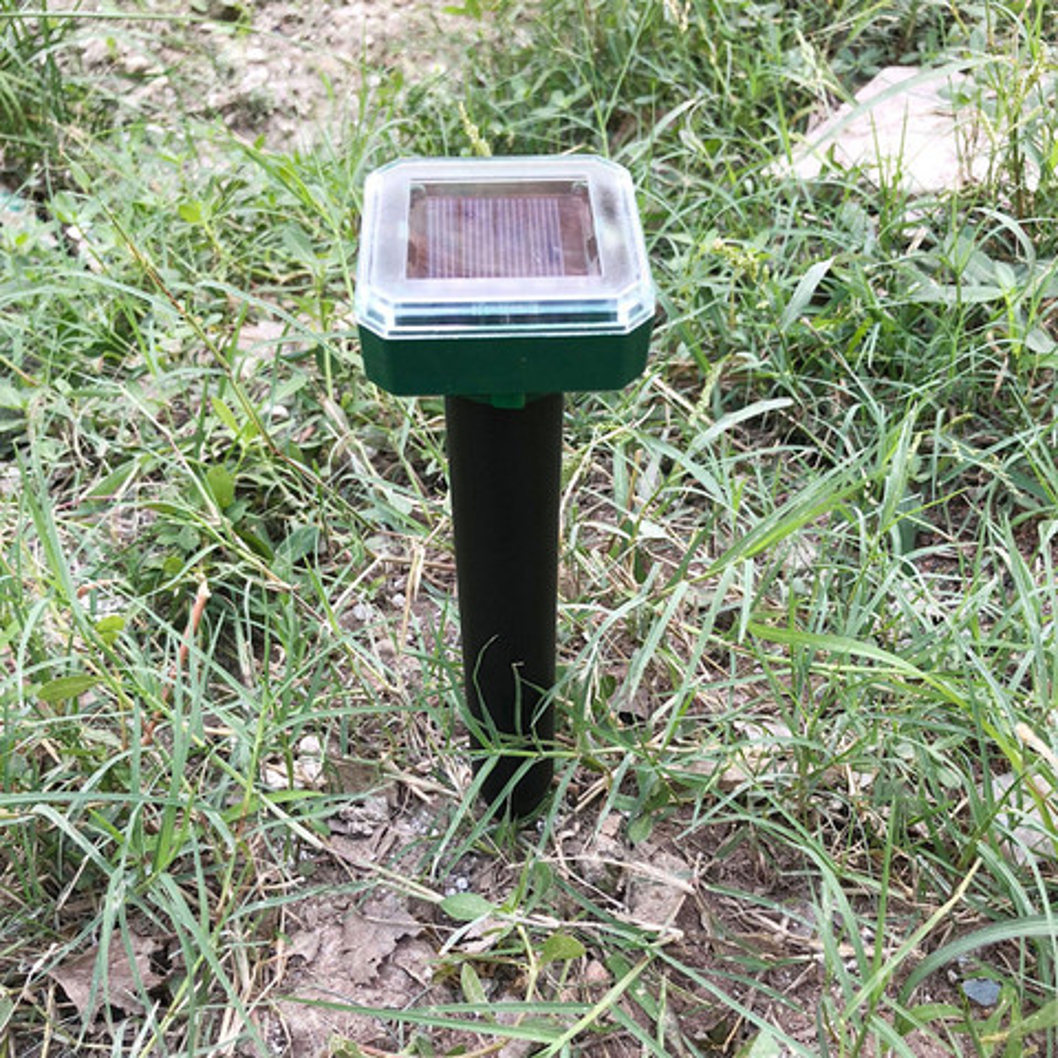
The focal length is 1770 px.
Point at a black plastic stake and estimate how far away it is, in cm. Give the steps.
Pixel: (508, 583)
Opposite edges: (503, 411), (516, 816)
Size in the image = √((516 − 503)² + (816 − 411)²) = 405 px
Real size ≈ 20.3 cm
Distance from the camera = focal length × real size ÷ size in the image = 1770 × 20.3 ÷ 405 = 88.7 cm
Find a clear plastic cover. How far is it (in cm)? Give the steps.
Pixel: (501, 250)
Opposite edges: (360, 250), (644, 250)
Size in the image = 644 − 360 = 284 px
Real size ≈ 12.7 cm
Distance from the camera = focal length × real size ÷ size in the image = 1770 × 12.7 ÷ 284 = 79.2 cm
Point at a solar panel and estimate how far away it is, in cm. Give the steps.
Pixel: (501, 232)
Opposite edges: (408, 234), (594, 232)
Size in the image = √((594 − 408)² + (234 − 232)²) = 186 px
Real size ≈ 8.5 cm
Distance from the camera = focal length × real size ÷ size in the image = 1770 × 8.5 ÷ 186 = 80.9 cm
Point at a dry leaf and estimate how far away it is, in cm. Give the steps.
Pixel: (353, 942)
Opposite edges: (292, 955), (417, 922)
Size in the image = √((417 − 292)² + (955 − 922)²) = 129 px
Real size ≈ 7.2 cm
Distance from the camera = focal length × real size ÷ size in the image = 1770 × 7.2 ÷ 129 = 98.8 cm
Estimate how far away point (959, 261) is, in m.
1.245
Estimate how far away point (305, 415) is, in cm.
130.6
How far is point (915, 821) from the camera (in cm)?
97.8
